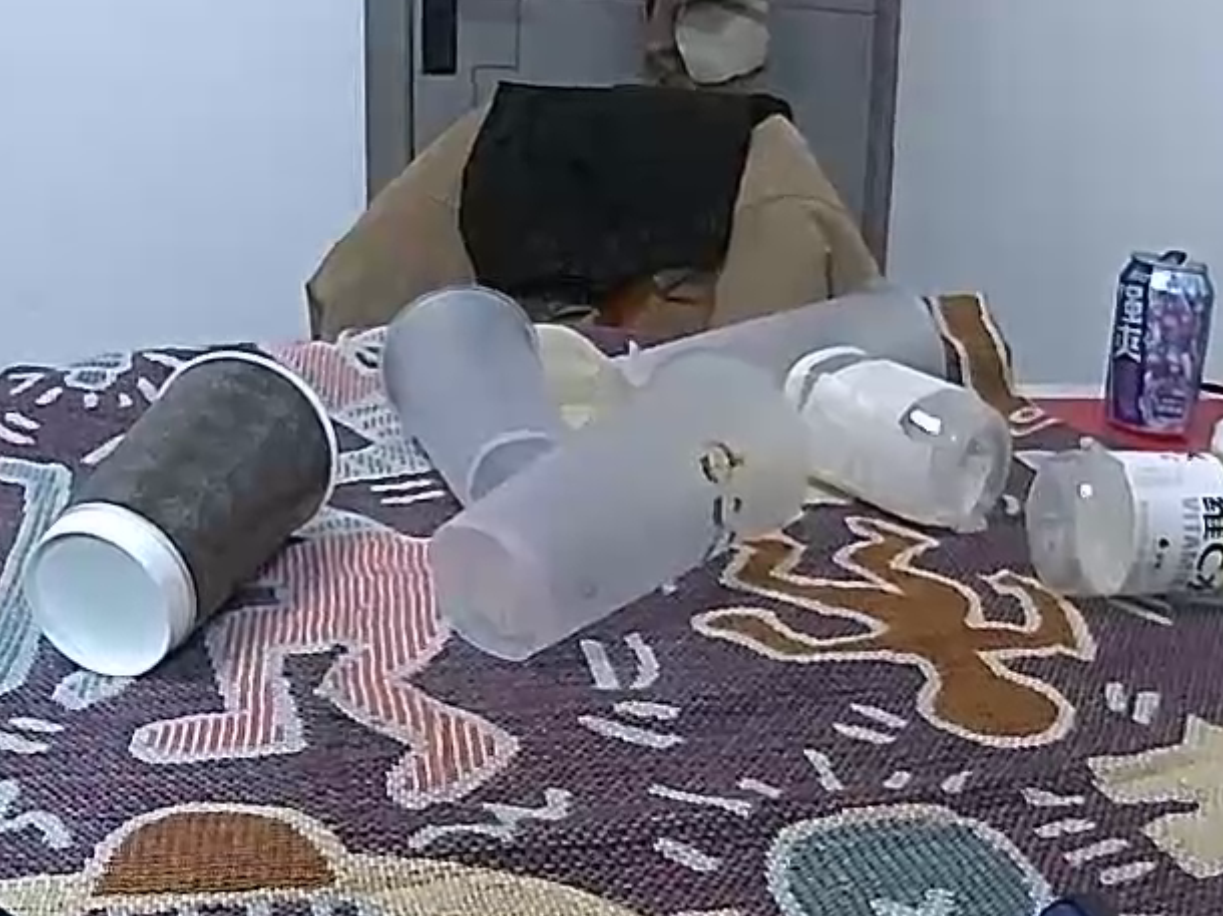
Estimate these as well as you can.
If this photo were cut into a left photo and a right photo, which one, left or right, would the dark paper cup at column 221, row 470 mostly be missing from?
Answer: right
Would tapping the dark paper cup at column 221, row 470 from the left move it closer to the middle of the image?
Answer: yes
